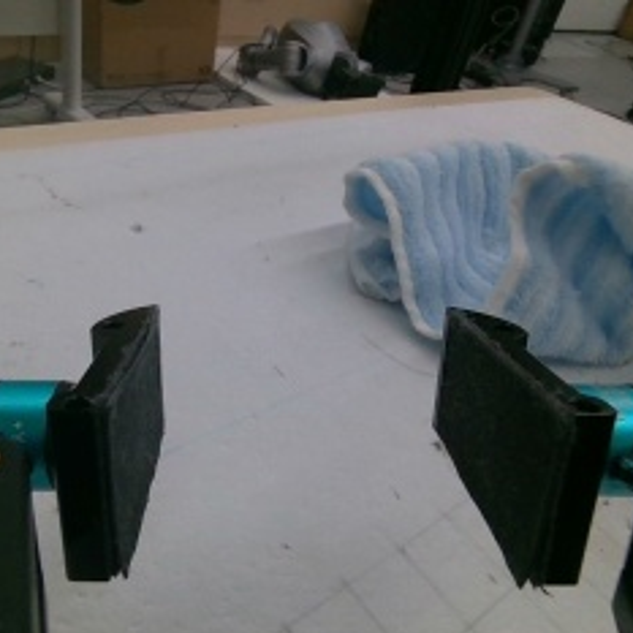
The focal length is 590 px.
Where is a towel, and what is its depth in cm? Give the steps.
Location: (563, 243)
Edges: (568, 360), (609, 164)
Size in pixels = √((609 − 568)² + (360 − 164)²) = 200 px
Actual size ≈ 7.6 cm
Depth = focal length × actual size / size in pixels = 590 × 7.6 / 200 = 22.4 cm
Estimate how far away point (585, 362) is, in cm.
23.5
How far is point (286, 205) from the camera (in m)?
0.30
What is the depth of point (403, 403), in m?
0.20
